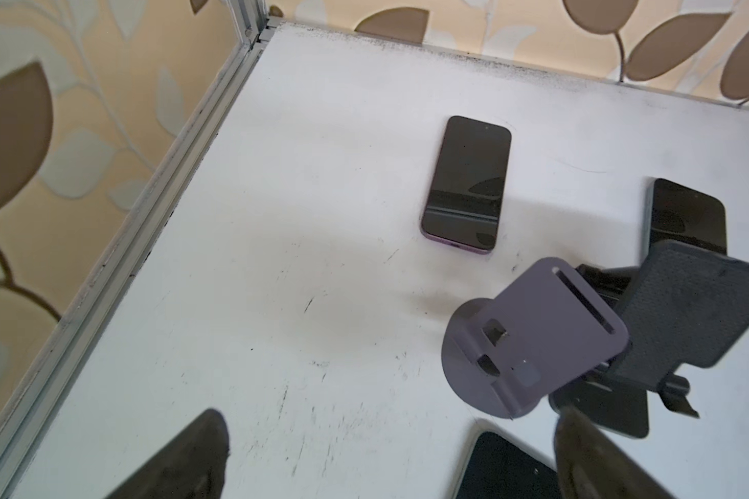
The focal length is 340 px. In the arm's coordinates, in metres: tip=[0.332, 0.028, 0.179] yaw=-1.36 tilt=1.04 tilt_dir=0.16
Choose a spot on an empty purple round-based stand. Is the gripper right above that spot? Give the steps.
Empty purple round-based stand: pixel (540, 332)
Where the gripper would land: (370, 448)
Offset right in the image ≈ 0.093 m
Offset up in the image ≈ 0.052 m
Image right, in the arm's axes = (cos(yaw), sin(yaw)) = (cos(-1.36), sin(-1.36)) = (0.209, -0.978)
Image up, in the arm's axes = (-sin(yaw), cos(yaw)) = (0.978, 0.209)
Move = offset right × image right + offset up × image up = 0.093 × (0.209, -0.978) + 0.052 × (0.978, 0.209) = (0.070, -0.080) m
New position = tip + move = (0.332, 0.028) + (0.070, -0.080) = (0.402, -0.052) m
Length of the move = √(0.070² + (-0.080)²) = 0.106 m
Lined up (within 0.02 m)? 0.106 ≥ 0.02, so no
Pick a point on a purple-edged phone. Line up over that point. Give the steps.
Purple-edged phone: pixel (466, 184)
Where the gripper would land: (370, 448)
Offset right in the image ≈ 0.086 m
Offset up in the image ≈ 0.209 m
Image right, in the arm's axes = (cos(yaw), sin(yaw)) = (cos(-1.36), sin(-1.36)) = (0.209, -0.978)
Image up, in the arm's axes = (-sin(yaw), cos(yaw)) = (0.978, 0.209)
Move = offset right × image right + offset up × image up = 0.086 × (0.209, -0.978) + 0.209 × (0.978, 0.209) = (0.222, -0.040) m
New position = tip + move = (0.332, 0.028) + (0.222, -0.040) = (0.554, -0.012) m
Length of the move = √(0.222² + (-0.040)²) = 0.226 m
Lined up already (within 0.02 m)? 0.226 ≥ 0.02, so no
